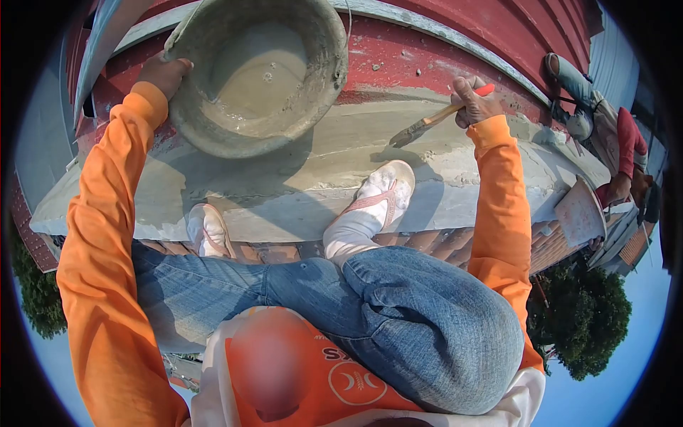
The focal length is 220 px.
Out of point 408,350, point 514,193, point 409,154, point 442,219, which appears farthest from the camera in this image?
point 442,219

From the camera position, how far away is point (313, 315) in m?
0.230

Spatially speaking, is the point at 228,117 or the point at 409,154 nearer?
the point at 228,117

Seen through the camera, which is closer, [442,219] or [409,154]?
[409,154]

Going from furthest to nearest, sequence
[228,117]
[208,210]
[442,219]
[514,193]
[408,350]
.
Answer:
[442,219] → [208,210] → [228,117] → [514,193] → [408,350]

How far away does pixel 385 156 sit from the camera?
1.471 feet

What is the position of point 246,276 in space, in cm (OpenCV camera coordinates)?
(-15.5, 9.1, 31.2)

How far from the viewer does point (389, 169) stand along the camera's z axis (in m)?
0.369

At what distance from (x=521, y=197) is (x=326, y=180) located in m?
0.338

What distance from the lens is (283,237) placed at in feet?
1.654

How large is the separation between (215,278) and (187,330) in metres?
0.091

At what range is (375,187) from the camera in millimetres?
381

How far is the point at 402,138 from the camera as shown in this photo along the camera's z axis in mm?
342

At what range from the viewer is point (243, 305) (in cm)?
26.5

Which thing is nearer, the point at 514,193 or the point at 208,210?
the point at 514,193

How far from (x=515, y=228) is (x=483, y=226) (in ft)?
0.203

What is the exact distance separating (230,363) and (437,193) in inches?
17.98

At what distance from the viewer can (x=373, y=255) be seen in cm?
27.9

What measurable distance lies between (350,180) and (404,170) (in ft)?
0.338

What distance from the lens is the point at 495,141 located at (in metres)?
0.231

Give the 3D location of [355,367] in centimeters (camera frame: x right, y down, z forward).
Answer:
(0.8, 11.0, 13.5)

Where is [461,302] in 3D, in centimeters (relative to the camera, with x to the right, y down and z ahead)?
(9.4, 6.7, 14.7)

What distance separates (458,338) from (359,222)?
0.295 meters
